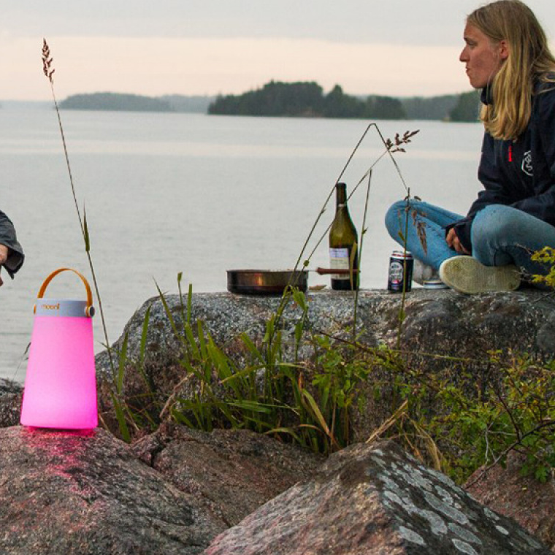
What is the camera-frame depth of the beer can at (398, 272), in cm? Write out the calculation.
Opposite edges: (401, 250), (398, 293)
True size across the view: about 19.3 cm
Size in pixels = sqrt((401 - 398)^2 + (293 - 250)^2) = 43 px
Focal length: about 1210 px
Depth = focal length * true size / size in pixels = 1210 * 19.3 / 43 = 543.1 cm
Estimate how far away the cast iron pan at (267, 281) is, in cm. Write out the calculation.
Opposite edges: (226, 282), (307, 283)
True size across the view: about 34.4 cm
Size in pixels = sqrt((307 - 226)^2 + (283 - 282)^2) = 81 px
Depth = focal length * true size / size in pixels = 1210 * 34.4 / 81 = 513.9 cm
